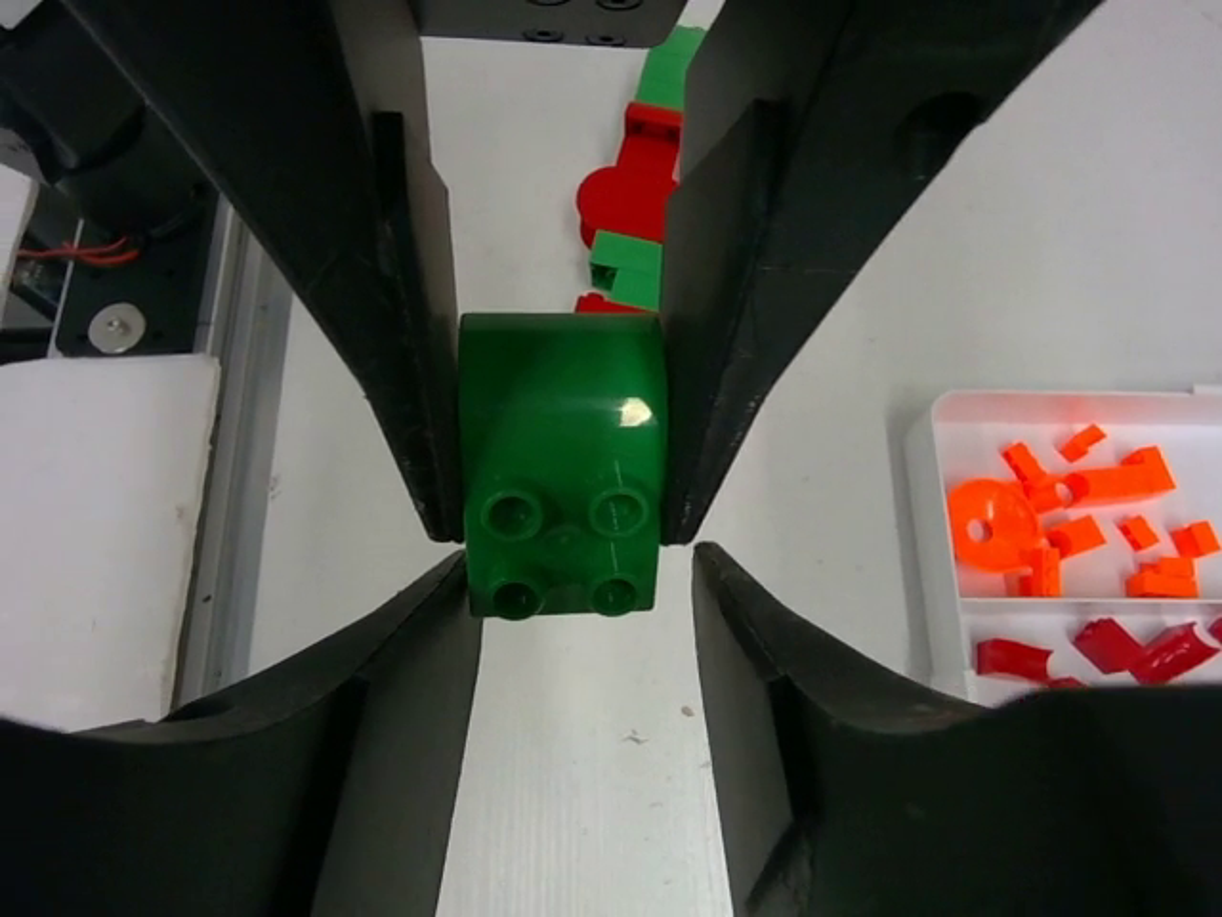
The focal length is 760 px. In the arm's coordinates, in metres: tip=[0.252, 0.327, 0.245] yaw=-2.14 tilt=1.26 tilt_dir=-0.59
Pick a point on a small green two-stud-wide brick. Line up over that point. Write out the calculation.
Small green two-stud-wide brick: pixel (562, 392)
Going straight down, the gripper lands at: (588, 561)
Offset right in the image ≈ -0.005 m
Offset up in the image ≈ 0.016 m
Image right, in the arm's axes = (cos(yaw), sin(yaw)) = (cos(-2.14), sin(-2.14)) = (-0.539, -0.842)
Image up, in the arm's axes = (-sin(yaw), cos(yaw)) = (0.842, -0.539)
Move = offset right × image right + offset up × image up = -0.005 × (-0.539, -0.842) + 0.016 × (0.842, -0.539) = (0.016, -0.004) m
Goal = tip + move = (0.252, 0.327) + (0.016, -0.004) = (0.268, 0.323) m
Length of the move = √(0.016² + (-0.004)²) = 0.016 m
Already lined up (within 0.02 m)? 0.016 < 0.02, so yes
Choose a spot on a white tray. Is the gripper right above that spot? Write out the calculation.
White tray: pixel (957, 444)
Going straight down, the gripper lands at: (588, 561)
Offset right in the image ≈ 0.197 m
Offset up in the image ≈ 0.119 m
Image right, in the arm's axes = (cos(yaw), sin(yaw)) = (cos(-2.14), sin(-2.14)) = (-0.539, -0.842)
Image up, in the arm's axes = (-sin(yaw), cos(yaw)) = (0.842, -0.539)
Move = offset right × image right + offset up × image up = 0.197 × (-0.539, -0.842) + 0.119 × (0.842, -0.539) = (-0.006, -0.230) m
Goal = tip + move = (0.252, 0.327) + (-0.006, -0.230) = (0.246, 0.097) m
Length of the move = √((-0.006)² + (-0.230)²) = 0.230 m
Lined up (within 0.02 m)? 0.230 ≥ 0.02, so no
